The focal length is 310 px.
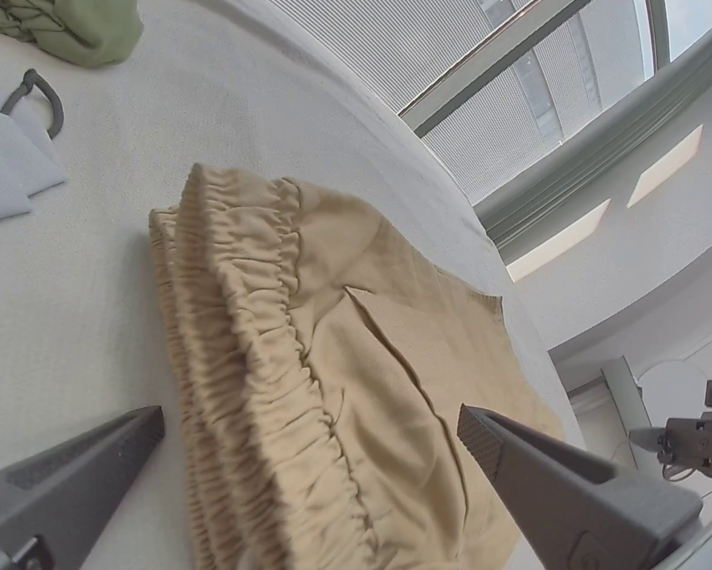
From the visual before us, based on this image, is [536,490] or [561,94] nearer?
[536,490]

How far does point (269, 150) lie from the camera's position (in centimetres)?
20.7

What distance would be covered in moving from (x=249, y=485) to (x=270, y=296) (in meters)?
0.045

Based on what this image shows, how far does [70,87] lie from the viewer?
0.309 ft

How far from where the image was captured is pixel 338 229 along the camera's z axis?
119 millimetres

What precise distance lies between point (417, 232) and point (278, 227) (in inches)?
12.45

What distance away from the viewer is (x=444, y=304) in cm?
28.2

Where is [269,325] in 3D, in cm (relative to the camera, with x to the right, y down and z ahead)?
(-2.1, 1.0, 7.5)

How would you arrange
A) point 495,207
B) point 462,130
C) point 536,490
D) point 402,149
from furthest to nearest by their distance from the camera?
point 495,207 > point 462,130 > point 402,149 > point 536,490

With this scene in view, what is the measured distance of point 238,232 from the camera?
0.075 meters

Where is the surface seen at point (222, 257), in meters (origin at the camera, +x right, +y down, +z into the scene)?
(-0.032, -0.006, 0.070)

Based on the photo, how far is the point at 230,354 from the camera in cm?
7.0

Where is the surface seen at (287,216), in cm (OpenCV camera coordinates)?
(-2.0, -2.0, 9.1)

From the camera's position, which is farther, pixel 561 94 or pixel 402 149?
pixel 561 94

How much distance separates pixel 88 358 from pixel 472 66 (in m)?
1.589

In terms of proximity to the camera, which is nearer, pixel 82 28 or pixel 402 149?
pixel 82 28

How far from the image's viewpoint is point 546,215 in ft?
6.266

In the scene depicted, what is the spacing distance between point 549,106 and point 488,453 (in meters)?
1.874

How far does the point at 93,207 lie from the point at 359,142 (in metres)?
0.367

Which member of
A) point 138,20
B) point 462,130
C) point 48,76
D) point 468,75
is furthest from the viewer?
point 462,130

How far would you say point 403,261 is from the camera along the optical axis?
20.9 centimetres

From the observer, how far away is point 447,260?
0.440 metres

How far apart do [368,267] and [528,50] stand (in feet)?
5.040
